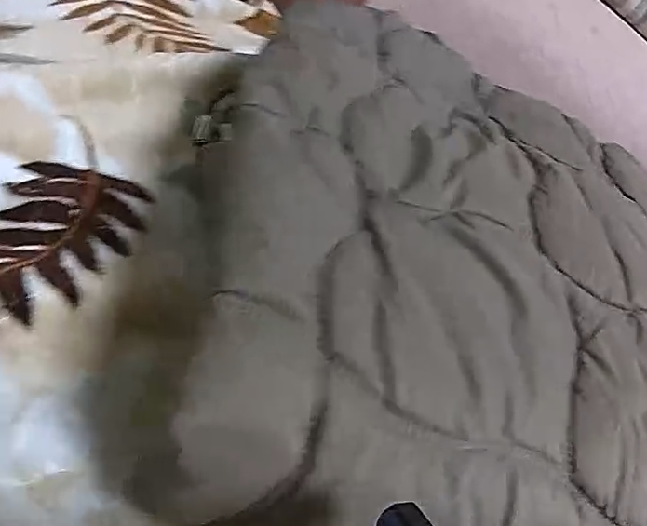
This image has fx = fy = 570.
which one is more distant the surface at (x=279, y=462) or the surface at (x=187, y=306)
the surface at (x=187, y=306)
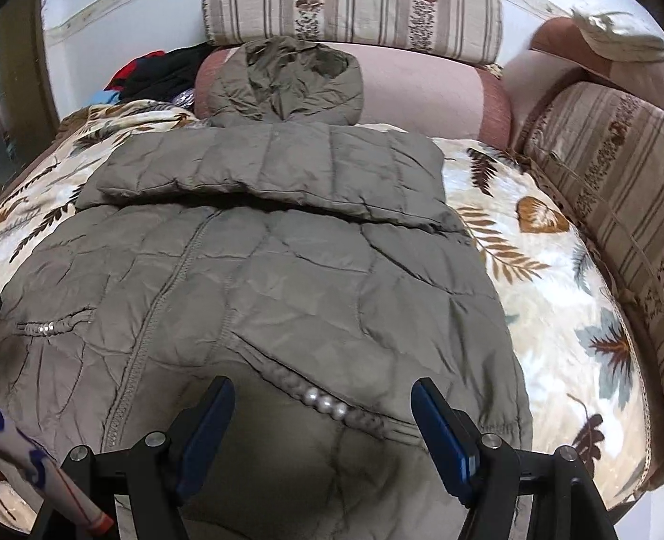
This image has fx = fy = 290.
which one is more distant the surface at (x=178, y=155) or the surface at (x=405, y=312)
the surface at (x=178, y=155)
